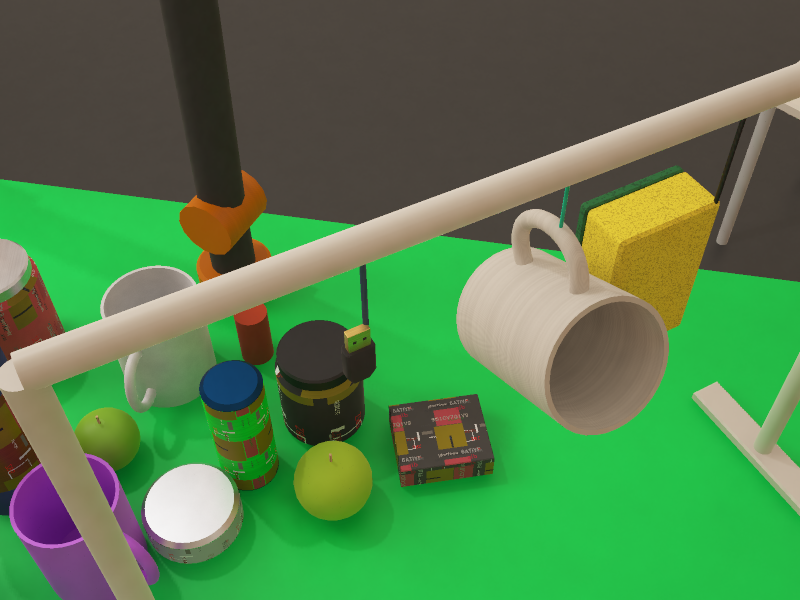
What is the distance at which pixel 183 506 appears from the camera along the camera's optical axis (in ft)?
2.62

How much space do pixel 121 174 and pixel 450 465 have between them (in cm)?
194.2

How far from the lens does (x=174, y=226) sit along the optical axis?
3.554ft

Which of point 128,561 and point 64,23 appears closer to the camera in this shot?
point 128,561

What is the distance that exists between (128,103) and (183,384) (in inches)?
80.97

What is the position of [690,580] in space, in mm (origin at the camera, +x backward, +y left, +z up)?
(-787, -248, -240)

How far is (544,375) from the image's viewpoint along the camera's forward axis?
1.491 feet

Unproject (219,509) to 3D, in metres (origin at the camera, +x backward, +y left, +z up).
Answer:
(-0.796, 0.156, -0.181)

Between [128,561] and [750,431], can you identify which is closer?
[128,561]

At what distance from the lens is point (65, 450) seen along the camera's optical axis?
0.38 metres

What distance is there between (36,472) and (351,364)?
0.42 m

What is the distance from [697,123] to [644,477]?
48.6cm

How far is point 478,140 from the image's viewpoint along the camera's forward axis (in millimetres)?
2616

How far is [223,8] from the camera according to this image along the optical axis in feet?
10.15

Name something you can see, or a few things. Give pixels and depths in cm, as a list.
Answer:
- sponge (650, 238): 50.7 cm

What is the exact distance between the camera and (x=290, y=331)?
0.84m

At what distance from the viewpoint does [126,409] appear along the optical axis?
2.984 ft

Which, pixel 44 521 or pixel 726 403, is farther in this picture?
pixel 726 403
